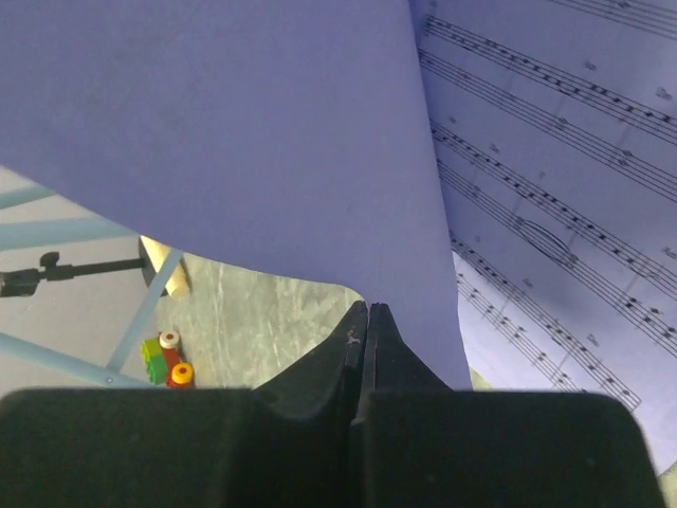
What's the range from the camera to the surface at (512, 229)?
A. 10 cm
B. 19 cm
B
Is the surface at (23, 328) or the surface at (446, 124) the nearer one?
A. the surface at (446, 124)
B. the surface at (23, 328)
A
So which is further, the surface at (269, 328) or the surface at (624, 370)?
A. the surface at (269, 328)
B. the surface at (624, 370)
A
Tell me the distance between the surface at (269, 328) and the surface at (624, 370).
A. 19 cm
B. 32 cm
B
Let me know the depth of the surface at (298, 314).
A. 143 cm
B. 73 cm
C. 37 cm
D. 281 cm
C
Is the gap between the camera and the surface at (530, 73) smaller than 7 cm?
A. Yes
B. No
B
